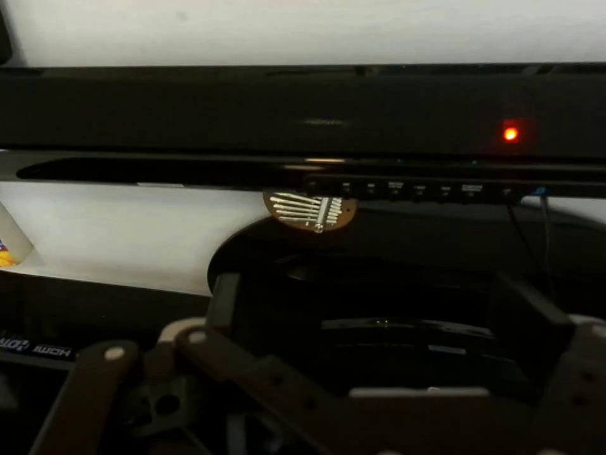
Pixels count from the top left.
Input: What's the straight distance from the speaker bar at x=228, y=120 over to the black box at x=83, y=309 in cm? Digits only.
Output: 21.7
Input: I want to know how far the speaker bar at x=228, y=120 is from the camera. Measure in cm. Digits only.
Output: 26.3
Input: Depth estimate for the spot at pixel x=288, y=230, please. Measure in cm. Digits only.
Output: 38.2
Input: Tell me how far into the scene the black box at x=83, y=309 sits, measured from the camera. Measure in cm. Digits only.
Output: 37.2
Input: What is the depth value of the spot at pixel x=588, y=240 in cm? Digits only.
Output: 34.1
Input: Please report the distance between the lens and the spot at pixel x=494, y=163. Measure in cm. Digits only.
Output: 23.7
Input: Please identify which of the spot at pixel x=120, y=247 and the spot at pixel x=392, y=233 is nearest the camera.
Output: spot at pixel x=392, y=233
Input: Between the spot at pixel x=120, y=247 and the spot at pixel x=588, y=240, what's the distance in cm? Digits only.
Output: 38.9
